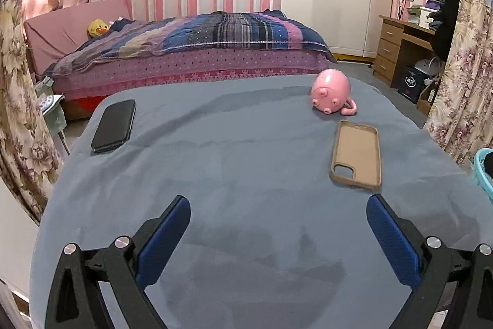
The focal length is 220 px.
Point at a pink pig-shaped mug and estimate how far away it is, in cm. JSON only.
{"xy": [330, 92], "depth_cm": 39.6}
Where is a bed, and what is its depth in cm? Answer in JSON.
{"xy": [193, 54], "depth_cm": 112.0}
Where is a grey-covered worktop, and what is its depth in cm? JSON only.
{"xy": [242, 194], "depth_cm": 25.1}
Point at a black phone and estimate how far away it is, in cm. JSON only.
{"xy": [115, 125], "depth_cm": 32.6}
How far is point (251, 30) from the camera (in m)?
1.173
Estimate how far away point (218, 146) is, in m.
0.321
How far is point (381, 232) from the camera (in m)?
0.092
